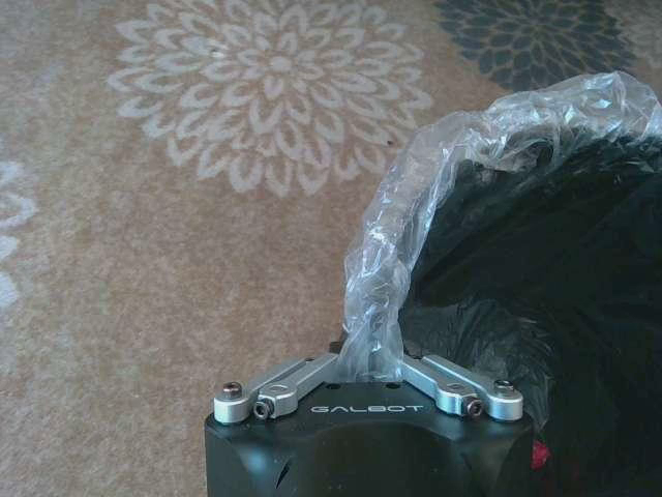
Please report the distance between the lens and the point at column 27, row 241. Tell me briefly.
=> 0.438 metres, roughly.
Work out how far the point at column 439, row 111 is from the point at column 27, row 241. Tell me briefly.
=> Straight line: 0.560 metres.
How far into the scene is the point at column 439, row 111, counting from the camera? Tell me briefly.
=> 0.614 metres, roughly.
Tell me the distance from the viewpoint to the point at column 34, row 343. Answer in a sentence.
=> The camera is 0.401 metres from the point at column 34, row 343.
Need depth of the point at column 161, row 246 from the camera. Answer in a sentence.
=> I'd say 0.460 metres.
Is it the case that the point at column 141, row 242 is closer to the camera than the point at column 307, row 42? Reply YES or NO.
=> YES
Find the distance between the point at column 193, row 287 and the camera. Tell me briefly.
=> Maybe 0.449 metres.
